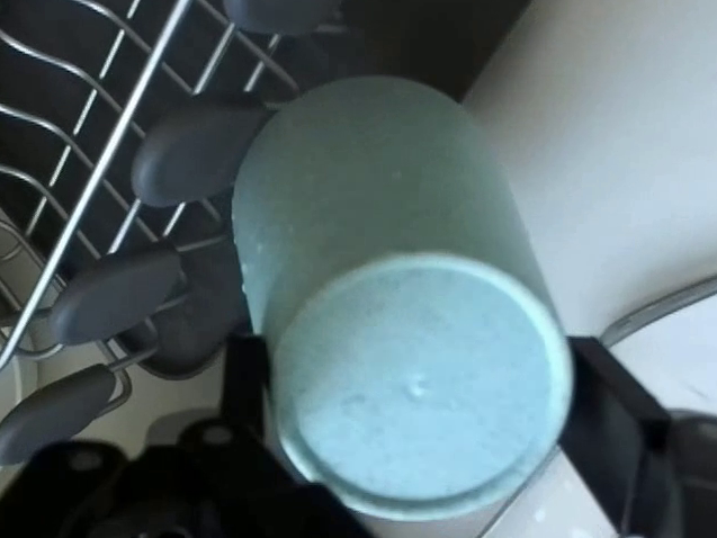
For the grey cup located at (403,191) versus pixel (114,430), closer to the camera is the grey cup located at (403,191).
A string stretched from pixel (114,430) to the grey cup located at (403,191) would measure thirty-three centimetres.
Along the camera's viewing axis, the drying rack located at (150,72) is twenty-six centimetres out.
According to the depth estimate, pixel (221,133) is twenty-five centimetres from the camera.
